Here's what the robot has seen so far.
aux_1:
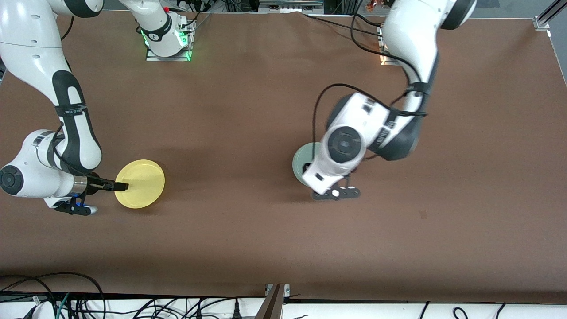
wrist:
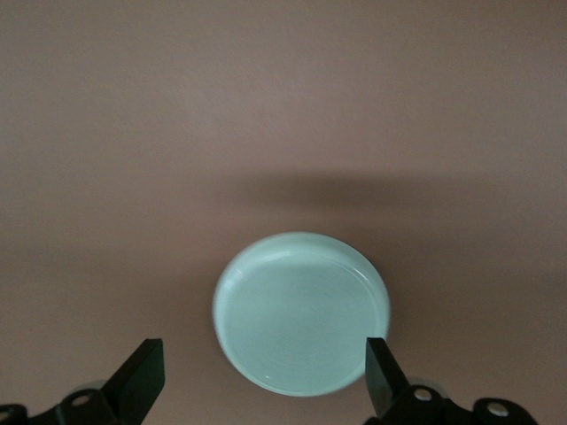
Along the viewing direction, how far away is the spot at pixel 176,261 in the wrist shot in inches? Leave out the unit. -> 13.9
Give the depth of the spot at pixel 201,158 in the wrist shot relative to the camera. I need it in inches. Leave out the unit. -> 12.8
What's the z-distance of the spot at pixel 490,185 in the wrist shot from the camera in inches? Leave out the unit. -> 12.8
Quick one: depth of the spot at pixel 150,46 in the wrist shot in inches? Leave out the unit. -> 11.9
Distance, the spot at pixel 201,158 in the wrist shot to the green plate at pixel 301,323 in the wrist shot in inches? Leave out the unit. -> 7.5
